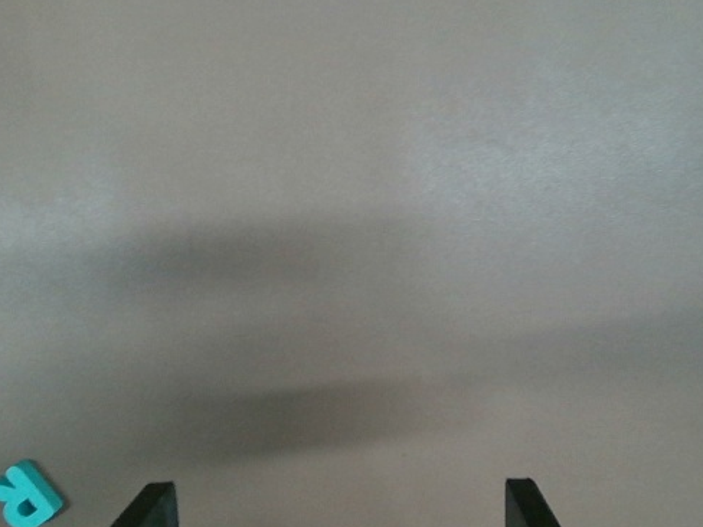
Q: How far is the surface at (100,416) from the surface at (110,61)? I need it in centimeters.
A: ~18.1 cm
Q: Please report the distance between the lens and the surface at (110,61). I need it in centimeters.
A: ~28.0 cm
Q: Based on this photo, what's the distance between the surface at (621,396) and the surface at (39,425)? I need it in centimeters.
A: ~30.7 cm
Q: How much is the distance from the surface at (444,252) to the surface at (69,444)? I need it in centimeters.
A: ~22.2 cm
